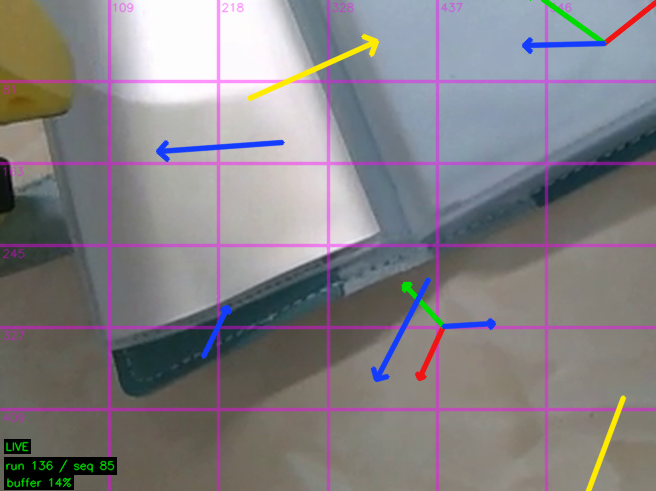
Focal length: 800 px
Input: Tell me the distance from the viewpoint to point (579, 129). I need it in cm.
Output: 13.3 cm
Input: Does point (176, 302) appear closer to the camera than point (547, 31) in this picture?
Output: nope
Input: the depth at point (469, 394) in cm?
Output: 16.2 cm
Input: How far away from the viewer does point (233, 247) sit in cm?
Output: 16.2 cm
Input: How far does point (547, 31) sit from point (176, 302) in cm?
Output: 8.7 cm
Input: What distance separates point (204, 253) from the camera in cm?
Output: 16.3 cm
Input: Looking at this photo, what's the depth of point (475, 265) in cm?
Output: 16.2 cm
